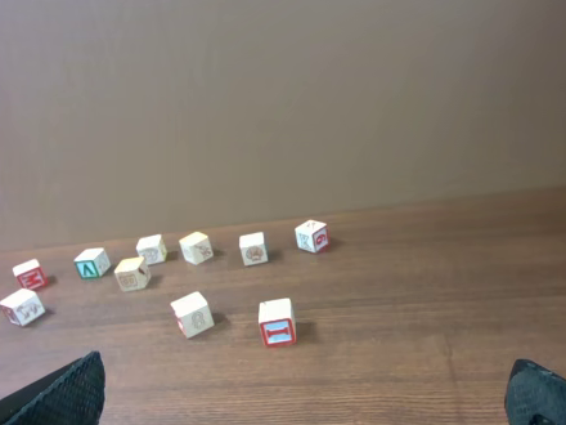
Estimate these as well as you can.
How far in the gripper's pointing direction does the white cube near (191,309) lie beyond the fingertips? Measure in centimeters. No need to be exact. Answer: 27 centimeters
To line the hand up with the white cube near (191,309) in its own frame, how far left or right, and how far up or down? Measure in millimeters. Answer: 114 millimeters left and 174 millimeters down
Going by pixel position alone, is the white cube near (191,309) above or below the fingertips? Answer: above
